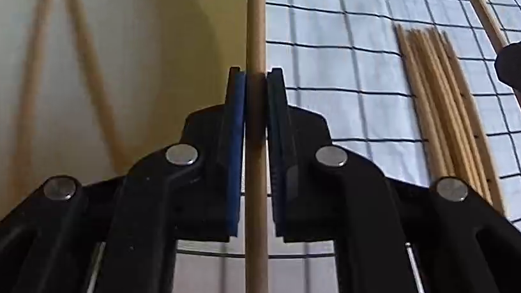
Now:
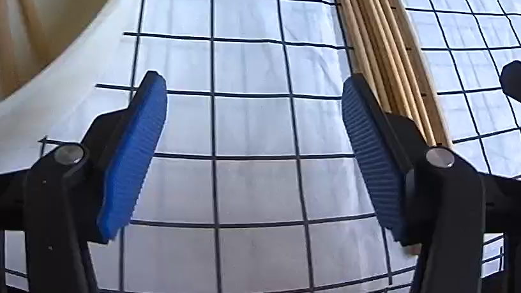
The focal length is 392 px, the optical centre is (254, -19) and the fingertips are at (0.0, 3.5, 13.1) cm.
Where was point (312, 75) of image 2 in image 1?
[393, 170]
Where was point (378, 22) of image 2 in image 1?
[450, 112]
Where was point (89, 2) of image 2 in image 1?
[174, 109]
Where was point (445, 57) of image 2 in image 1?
[506, 141]
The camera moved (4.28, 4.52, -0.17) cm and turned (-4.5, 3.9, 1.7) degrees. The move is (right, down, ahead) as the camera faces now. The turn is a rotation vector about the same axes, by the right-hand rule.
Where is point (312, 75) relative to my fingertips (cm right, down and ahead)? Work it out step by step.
In image 1: (393, 170)
Lens distortion: too large to triangulate
Depth by eye ~ 24.5 cm
Right of the camera ~ 3.7 cm
Down from the camera ~ 6.1 cm
From the fingertips = (right, down, depth) - fingertips = (3.7, 6.1, 24.5) - (0.0, 3.5, 13.1) = (3.7, 2.6, 11.4) cm
Between the fingers? no
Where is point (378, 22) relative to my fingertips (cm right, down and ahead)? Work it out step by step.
In image 1: (450, 112)
Lens distortion: too large to triangulate
Depth by eye ~ 27.4 cm
Right of the camera ~ 9.0 cm
Down from the camera ~ 3.0 cm
From the fingertips = (right, down, depth) - fingertips = (9.0, 3.0, 27.4) - (0.0, 3.5, 13.1) = (9.0, -0.5, 14.3) cm
Between the fingers? no
